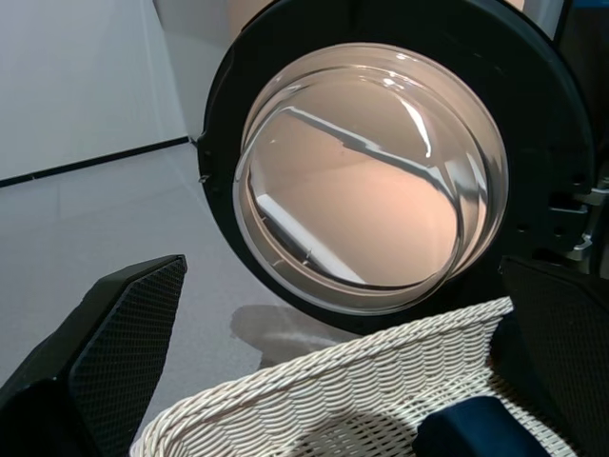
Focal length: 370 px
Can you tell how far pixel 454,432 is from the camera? 27.4 centimetres
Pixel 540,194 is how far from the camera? 33.7 centimetres
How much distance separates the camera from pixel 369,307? 41.7 centimetres
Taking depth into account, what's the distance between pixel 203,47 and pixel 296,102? 87.3 centimetres
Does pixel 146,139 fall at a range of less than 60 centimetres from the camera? No
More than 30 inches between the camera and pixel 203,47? Yes
